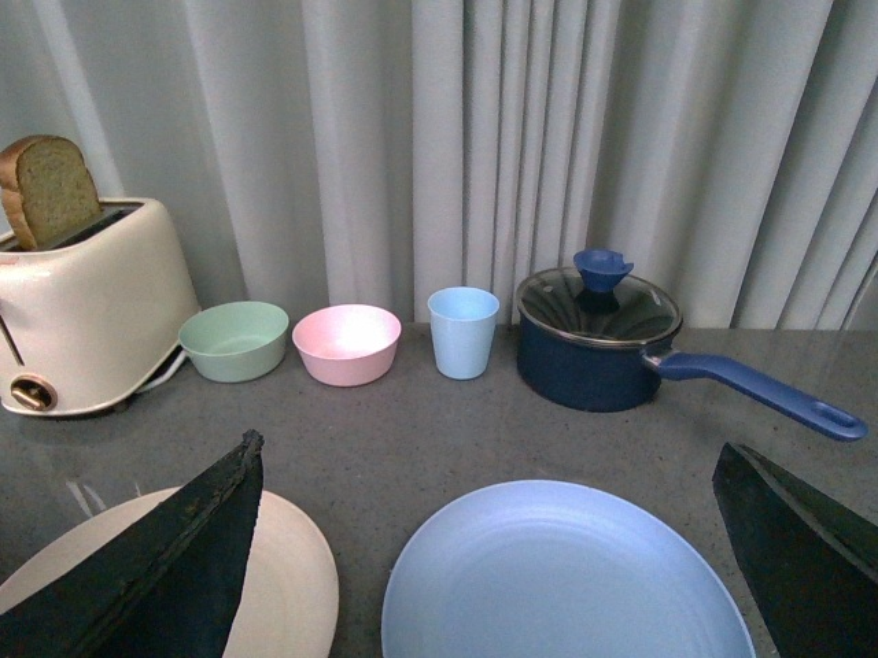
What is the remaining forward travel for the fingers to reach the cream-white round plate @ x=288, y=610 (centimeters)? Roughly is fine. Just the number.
14
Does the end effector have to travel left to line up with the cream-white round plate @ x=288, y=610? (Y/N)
Y.
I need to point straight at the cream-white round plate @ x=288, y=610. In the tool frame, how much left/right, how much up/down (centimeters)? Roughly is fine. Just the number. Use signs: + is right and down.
[-11, 26]
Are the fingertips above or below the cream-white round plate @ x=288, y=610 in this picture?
Above.
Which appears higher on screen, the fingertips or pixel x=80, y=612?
The fingertips.
